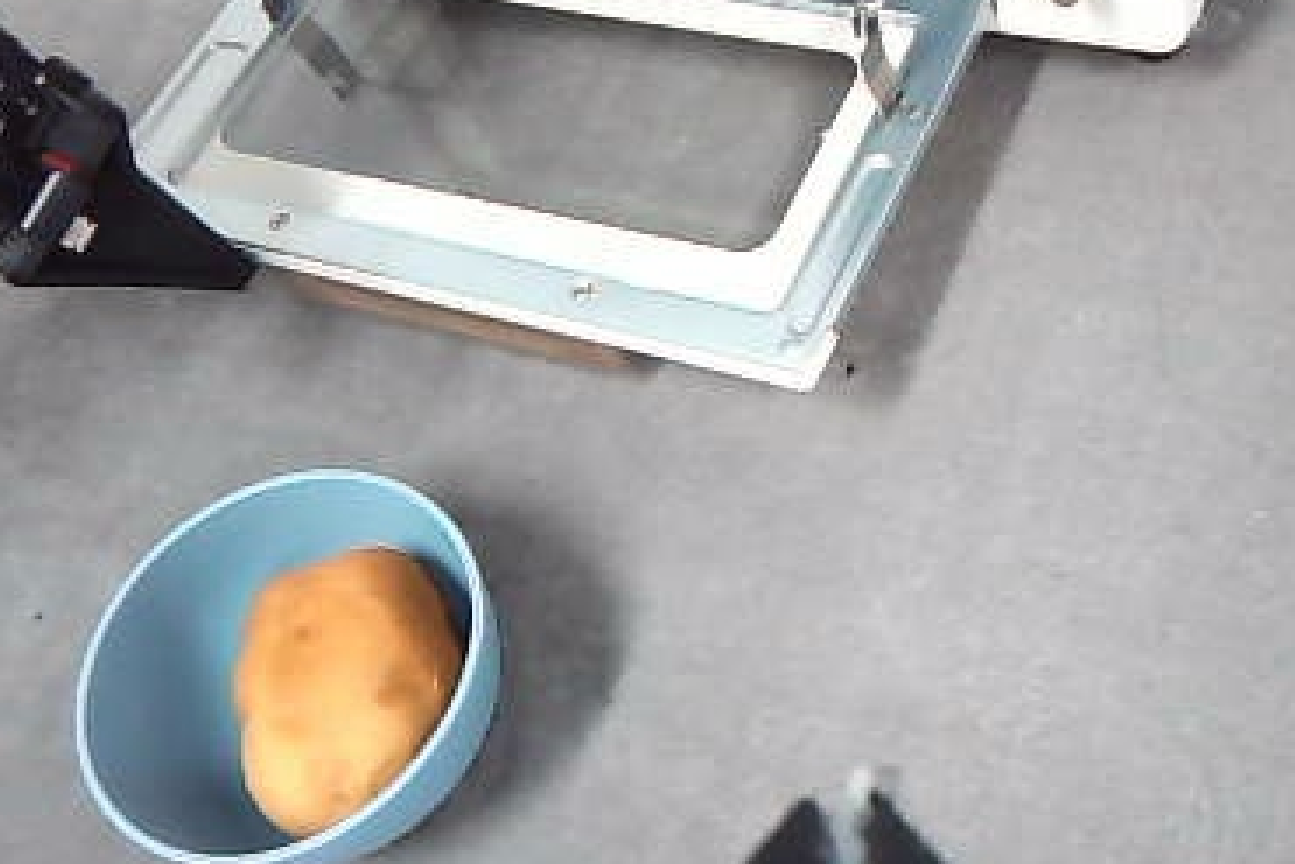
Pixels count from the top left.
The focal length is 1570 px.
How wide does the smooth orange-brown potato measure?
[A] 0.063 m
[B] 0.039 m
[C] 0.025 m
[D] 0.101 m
[A] 0.063 m
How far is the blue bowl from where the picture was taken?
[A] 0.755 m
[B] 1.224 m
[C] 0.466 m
[C] 0.466 m
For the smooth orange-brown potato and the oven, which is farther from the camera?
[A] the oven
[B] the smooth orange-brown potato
[A] the oven
